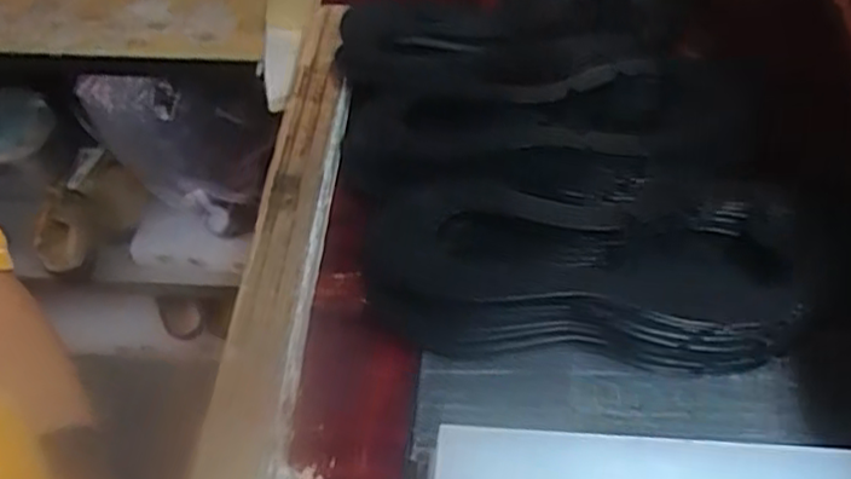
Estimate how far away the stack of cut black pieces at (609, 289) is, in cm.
41.8
